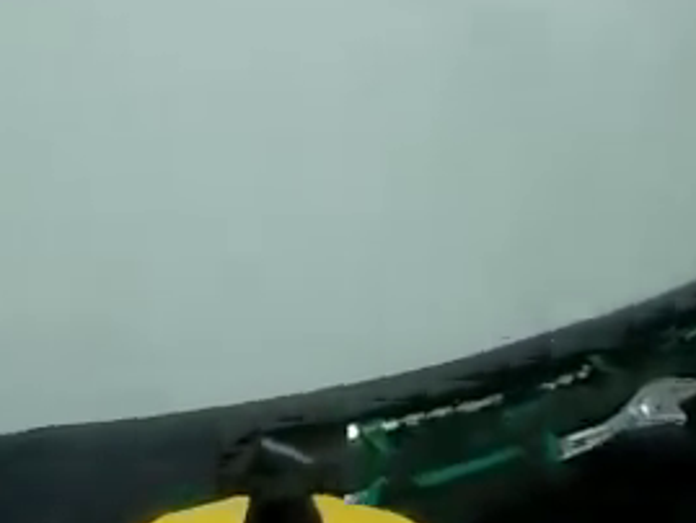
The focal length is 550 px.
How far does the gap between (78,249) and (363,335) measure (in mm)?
366

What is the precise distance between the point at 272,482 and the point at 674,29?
843 millimetres

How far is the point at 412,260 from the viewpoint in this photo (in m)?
0.652

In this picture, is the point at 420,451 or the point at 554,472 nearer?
the point at 554,472

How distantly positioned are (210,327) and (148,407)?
0.427 ft

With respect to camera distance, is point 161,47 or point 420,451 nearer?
point 420,451

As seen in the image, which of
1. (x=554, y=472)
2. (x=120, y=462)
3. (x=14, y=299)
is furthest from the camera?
(x=14, y=299)

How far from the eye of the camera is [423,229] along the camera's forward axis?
65.4cm

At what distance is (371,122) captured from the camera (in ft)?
2.132

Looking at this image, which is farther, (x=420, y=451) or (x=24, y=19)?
(x=24, y=19)

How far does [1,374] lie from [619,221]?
0.851 m

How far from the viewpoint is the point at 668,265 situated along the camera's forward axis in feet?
2.245

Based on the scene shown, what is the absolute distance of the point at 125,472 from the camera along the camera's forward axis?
38.4 cm

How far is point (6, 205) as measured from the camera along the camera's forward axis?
0.610m

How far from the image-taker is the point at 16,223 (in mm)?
611

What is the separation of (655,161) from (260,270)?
22.34 inches

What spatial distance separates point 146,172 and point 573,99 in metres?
0.563

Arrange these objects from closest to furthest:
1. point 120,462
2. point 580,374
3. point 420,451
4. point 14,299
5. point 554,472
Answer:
point 554,472, point 420,451, point 580,374, point 120,462, point 14,299

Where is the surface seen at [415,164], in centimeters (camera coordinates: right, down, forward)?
(8.3, -11.7, 65.4)

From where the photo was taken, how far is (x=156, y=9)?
629 mm

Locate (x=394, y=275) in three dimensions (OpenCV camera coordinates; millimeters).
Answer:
(56, 17, 650)

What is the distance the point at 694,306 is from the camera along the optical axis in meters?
0.428

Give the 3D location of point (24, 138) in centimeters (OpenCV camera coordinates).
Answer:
(-41.9, -16.3, 61.3)
